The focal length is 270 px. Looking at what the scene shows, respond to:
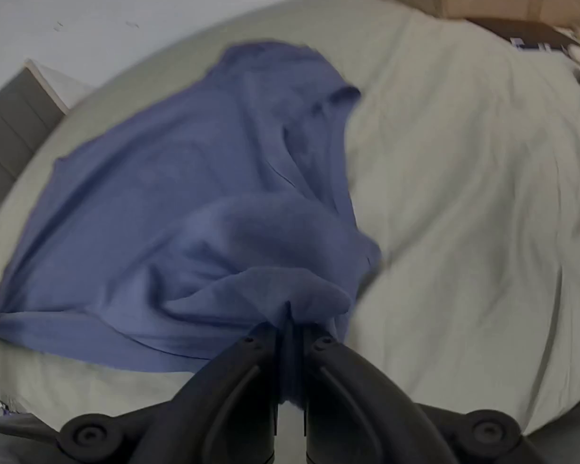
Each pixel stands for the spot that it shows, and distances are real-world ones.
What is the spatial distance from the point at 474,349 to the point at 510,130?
20.8 cm

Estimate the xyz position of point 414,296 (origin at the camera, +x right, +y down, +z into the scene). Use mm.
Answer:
(76, 40, 151)

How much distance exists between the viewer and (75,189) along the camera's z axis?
31.9 centimetres

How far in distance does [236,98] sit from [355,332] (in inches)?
12.10

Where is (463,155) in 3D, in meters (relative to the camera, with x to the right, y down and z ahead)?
(0.148, -0.063, 0.192)

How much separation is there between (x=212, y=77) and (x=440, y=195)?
389 millimetres

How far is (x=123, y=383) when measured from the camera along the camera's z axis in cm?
17.2

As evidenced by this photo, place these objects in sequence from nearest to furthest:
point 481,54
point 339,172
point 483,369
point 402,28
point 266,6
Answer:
point 483,369 < point 339,172 < point 481,54 < point 402,28 < point 266,6

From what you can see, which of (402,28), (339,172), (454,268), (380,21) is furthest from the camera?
(380,21)

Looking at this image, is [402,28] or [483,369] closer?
[483,369]

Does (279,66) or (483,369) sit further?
(279,66)

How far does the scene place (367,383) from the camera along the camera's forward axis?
0.220ft

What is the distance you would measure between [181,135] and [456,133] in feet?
1.036

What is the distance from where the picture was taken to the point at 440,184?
185 mm

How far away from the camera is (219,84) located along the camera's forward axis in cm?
36.2

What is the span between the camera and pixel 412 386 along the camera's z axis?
126mm

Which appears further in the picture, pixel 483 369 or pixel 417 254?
pixel 417 254

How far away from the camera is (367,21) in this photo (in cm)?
41.4

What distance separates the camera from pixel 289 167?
21.8 centimetres

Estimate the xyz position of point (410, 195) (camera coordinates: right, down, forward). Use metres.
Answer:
(0.091, -0.027, 0.188)

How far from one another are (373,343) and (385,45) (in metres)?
0.410

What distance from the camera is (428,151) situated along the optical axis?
205 millimetres

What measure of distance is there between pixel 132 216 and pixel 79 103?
48.77 inches
